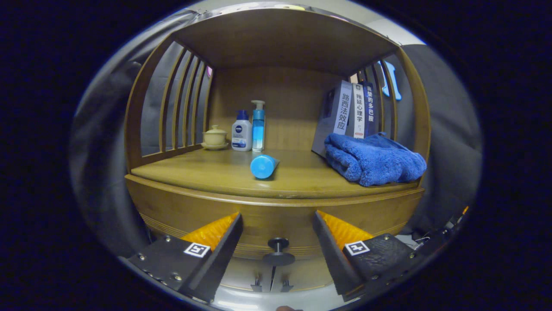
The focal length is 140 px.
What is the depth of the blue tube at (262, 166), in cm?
18.5
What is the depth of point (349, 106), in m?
0.333
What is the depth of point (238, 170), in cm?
22.3
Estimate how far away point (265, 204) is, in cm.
14.0
